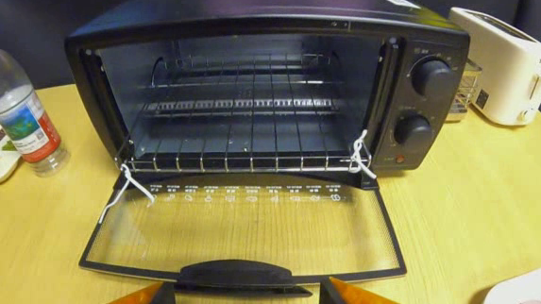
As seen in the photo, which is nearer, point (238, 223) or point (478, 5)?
point (238, 223)

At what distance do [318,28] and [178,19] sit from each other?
9.8cm

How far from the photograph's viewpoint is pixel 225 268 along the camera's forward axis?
0.732 ft

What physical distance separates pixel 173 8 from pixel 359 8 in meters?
0.153

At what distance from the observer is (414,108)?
25.1 cm

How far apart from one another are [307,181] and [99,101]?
0.218 m

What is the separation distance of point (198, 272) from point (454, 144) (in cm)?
37.0

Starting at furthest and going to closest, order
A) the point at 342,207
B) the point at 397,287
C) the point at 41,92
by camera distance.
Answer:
the point at 41,92 > the point at 342,207 > the point at 397,287

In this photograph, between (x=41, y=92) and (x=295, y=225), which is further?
(x=41, y=92)

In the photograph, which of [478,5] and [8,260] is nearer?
[8,260]

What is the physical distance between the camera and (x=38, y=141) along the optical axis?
11.36 inches

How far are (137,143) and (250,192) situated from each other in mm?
131

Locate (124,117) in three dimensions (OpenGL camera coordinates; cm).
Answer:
(-13.7, 3.8, -26.7)

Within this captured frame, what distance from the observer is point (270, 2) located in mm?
225

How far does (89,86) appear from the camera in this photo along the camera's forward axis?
0.219m

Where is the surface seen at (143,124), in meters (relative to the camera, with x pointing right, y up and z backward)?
(-0.140, 0.036, -0.321)

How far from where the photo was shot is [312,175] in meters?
0.303

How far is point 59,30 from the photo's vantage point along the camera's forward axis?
1.626 feet

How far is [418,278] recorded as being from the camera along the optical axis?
0.239m

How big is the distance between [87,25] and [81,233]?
0.785ft

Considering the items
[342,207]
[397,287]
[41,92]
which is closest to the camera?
[397,287]

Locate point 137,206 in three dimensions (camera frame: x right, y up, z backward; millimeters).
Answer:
(-141, -66, -303)

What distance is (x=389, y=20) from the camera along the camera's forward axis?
0.655 ft
